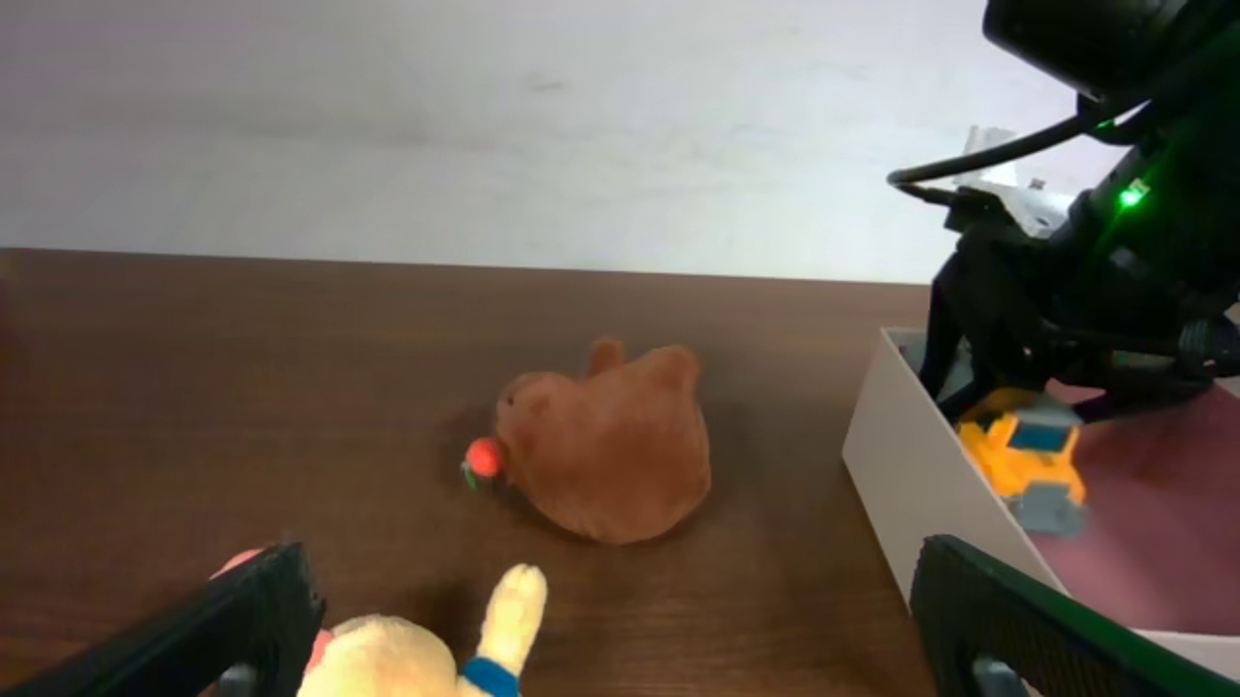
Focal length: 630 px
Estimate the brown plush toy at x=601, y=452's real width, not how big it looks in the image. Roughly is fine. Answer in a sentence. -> Edge to edge, the brown plush toy at x=601, y=452 spans 4 inches.
